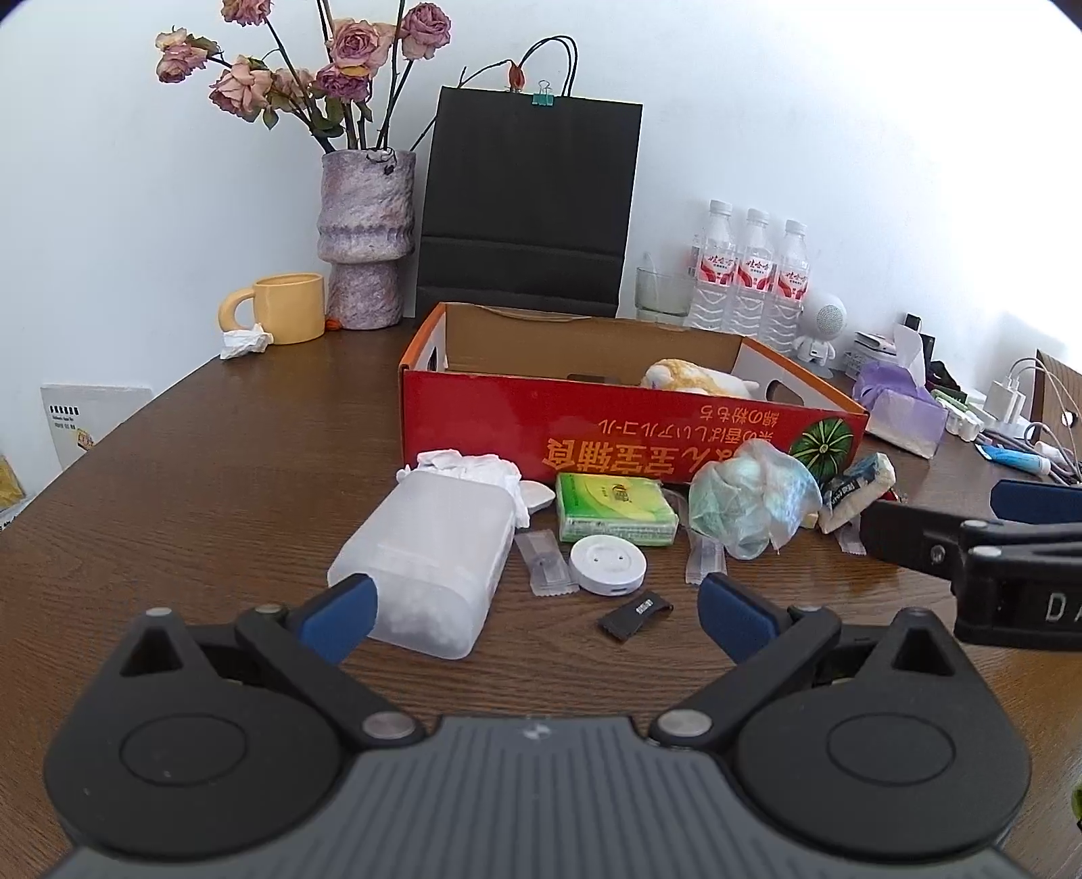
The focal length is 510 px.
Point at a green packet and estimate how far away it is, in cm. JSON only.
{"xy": [629, 508], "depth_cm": 28.4}
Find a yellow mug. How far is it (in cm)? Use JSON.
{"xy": [287, 303], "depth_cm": 54.1}
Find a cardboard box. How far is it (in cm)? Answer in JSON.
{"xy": [539, 389], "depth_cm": 28.8}
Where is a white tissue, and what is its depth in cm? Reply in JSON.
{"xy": [253, 340], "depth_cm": 50.5}
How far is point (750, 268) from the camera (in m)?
0.65
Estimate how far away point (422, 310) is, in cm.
61.4
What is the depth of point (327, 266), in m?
0.68
